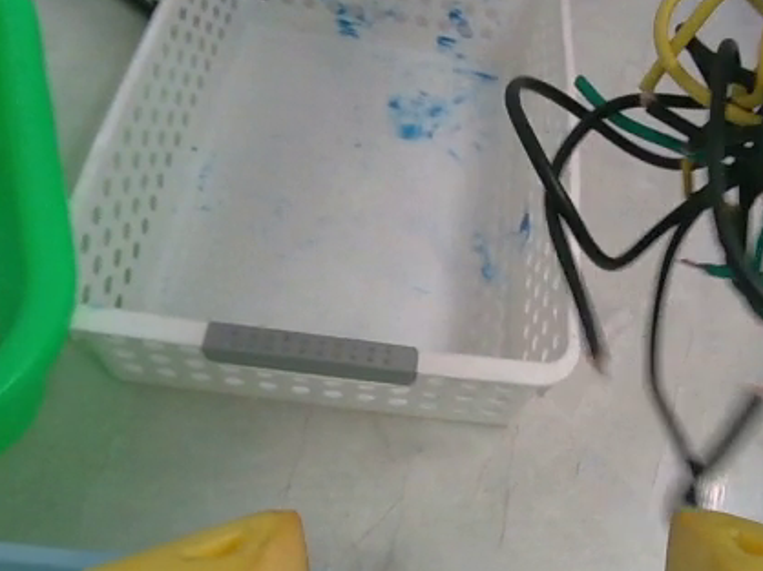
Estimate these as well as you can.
Question: If the left side of the image is trimmed away right up to the gripper, is the grey strip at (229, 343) removed?
Answer: yes

Question: Which way, right or left, should the grey strip be pushed, as seen from the camera, to bring it to the middle of the picture?
Answer: right

